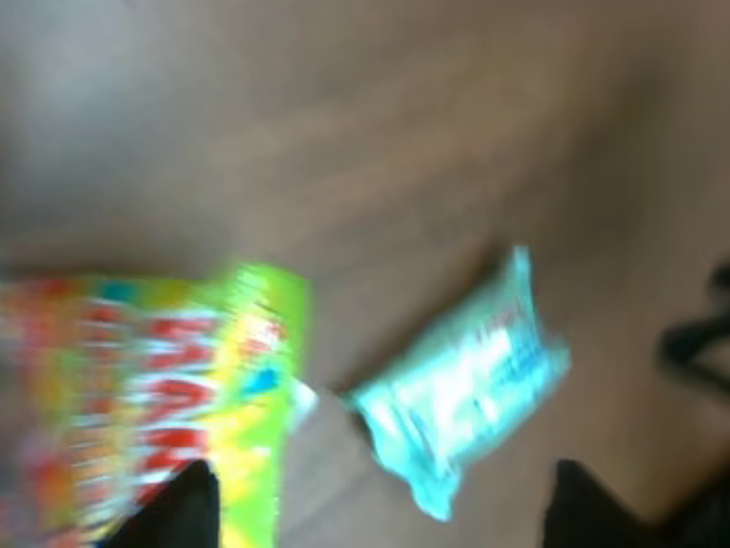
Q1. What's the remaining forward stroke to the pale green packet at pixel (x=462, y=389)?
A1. 8.0 inches

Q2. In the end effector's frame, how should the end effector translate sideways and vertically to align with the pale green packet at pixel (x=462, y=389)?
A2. Right by 1.7 inches, down by 5.3 inches

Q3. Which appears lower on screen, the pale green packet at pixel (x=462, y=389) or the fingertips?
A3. The fingertips

